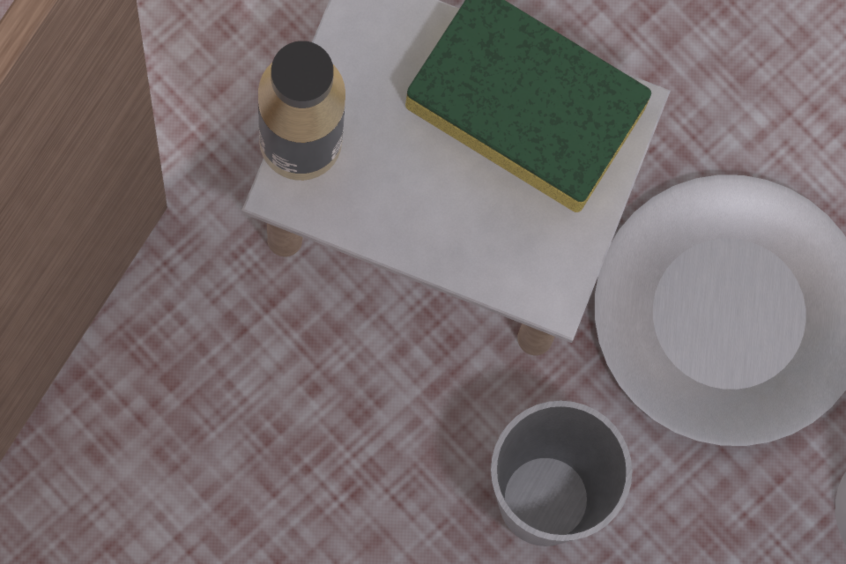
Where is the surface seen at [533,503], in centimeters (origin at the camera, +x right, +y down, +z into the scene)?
(5.9, 11.9, 176.9)

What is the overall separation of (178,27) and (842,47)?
368 millimetres

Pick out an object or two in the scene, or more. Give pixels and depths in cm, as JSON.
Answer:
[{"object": "sponge", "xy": [528, 100], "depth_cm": 168.5}, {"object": "bottle", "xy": [301, 112], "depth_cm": 159.3}]

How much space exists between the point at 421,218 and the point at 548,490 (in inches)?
6.86

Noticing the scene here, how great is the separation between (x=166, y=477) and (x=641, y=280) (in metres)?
0.278

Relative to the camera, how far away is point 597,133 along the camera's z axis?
5.520 ft

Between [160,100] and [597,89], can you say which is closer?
[597,89]

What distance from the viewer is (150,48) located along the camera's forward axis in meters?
1.816

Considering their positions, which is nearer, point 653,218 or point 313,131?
point 313,131

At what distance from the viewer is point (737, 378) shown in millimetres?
1788

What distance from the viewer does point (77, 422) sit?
1772 mm

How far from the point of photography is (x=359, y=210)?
66.95 inches

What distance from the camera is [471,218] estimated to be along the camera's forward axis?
1702 millimetres

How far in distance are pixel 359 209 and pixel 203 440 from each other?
6.53 inches

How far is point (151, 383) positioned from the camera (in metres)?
1.778

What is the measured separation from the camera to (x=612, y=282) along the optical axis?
5.858 feet

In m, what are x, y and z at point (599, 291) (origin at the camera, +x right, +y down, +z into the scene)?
(0.095, 0.005, 1.782)
